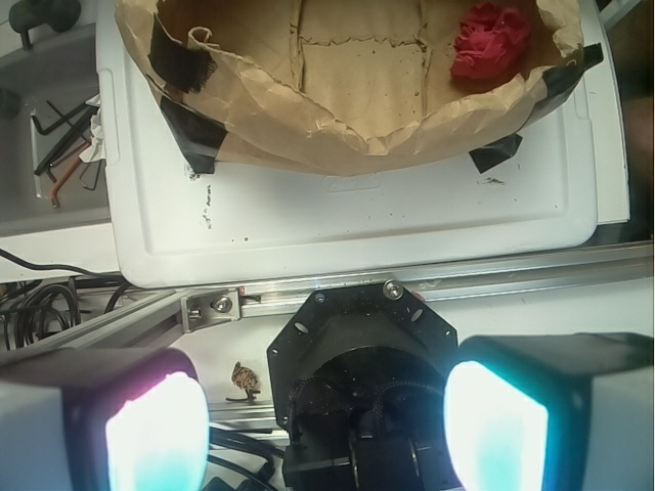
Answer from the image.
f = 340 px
I'm wondering how far the brown bag at pixel (339, 137) is from the point at (261, 217). Reply in plain English. -> The vector from the point at (261, 217) to the brown bag at pixel (339, 137) has a length of 5.9 in.
How far does the camera sit from the brown bag at pixel (339, 137)? Reply in plain English. -> Relative to the camera, the brown bag at pixel (339, 137) sits at a depth of 6.2 in.
please estimate depth for the point at (261, 217)
Reply in plain English. -> The distance from the camera to the point at (261, 217) comes out to 11.6 in.
Between the point at (637, 209) and the point at (528, 259), what's the distance? Reply in plain English. -> The segment joining the point at (637, 209) and the point at (528, 259) has a length of 4.9 in.
Looking at this photo, what's the depth of the point at (316, 73)? Reply in plain English. -> In this image, the depth of the point at (316, 73) is roughly 11.6 in.
For this image, determine the depth of the point at (528, 259). Reply in plain English. -> The distance from the camera to the point at (528, 259) comes out to 11.3 in.
